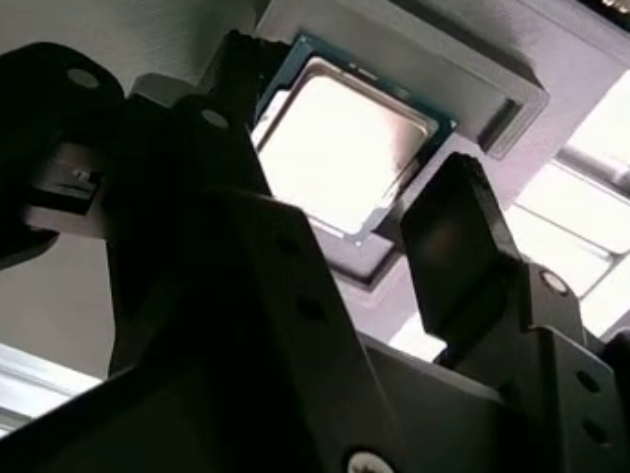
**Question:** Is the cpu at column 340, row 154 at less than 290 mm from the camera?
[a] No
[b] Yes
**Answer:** b

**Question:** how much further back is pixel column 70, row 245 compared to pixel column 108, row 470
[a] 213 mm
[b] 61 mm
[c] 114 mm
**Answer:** c

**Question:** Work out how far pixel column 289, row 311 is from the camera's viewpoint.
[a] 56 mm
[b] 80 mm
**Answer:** b

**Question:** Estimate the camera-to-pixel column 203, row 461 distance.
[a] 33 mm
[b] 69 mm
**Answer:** b

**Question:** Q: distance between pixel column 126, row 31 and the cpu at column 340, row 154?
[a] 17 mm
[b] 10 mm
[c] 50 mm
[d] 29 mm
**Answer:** c

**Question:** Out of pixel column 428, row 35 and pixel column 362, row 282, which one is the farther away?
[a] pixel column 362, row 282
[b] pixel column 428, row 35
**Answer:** a

